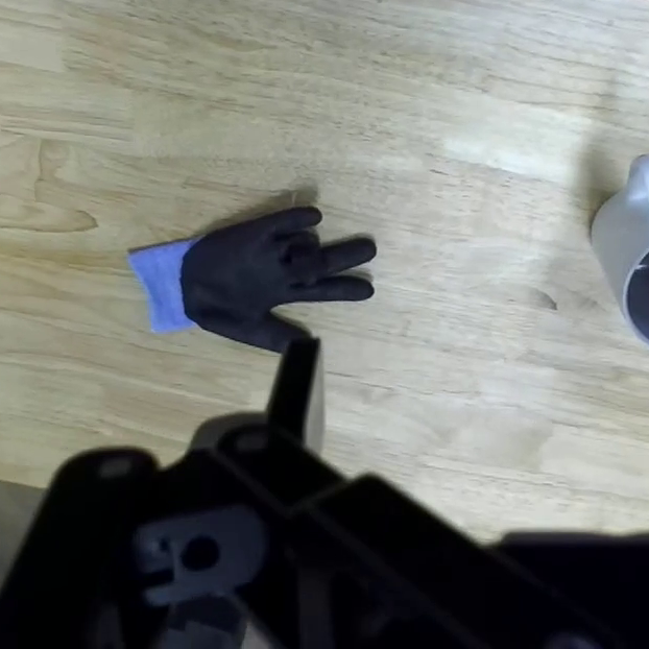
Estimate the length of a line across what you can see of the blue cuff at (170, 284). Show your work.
Real span ≈ 7.2 cm
Edges: (162, 244), (179, 329)
Span in pixels = sqrt((179 - 162)^2 + (329 - 244)^2) = 87 px
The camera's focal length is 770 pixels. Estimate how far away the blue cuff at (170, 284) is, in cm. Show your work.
Depth = focal length * real span / span in pixels = 770 * 7.2 / 87 = 63.7 cm
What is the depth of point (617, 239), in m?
0.518
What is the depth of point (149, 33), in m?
0.550
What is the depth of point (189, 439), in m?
0.675
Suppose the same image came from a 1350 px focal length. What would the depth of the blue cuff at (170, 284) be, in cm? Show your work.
Depth = focal length * real span / span in pixels = 1350 * 7.2 / 87 = 111.7 cm
